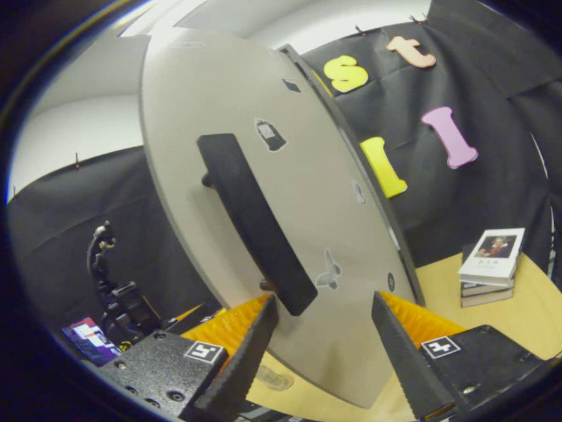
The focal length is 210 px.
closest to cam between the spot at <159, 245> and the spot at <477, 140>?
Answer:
the spot at <477, 140>
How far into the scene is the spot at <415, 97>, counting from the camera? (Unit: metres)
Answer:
approx. 0.576 m
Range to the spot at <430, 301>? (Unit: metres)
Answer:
approx. 0.363 m
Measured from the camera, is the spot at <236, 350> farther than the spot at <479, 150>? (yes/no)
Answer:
no
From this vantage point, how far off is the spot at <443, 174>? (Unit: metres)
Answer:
approx. 0.563 m
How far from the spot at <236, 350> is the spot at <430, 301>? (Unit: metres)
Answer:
approx. 0.512 m
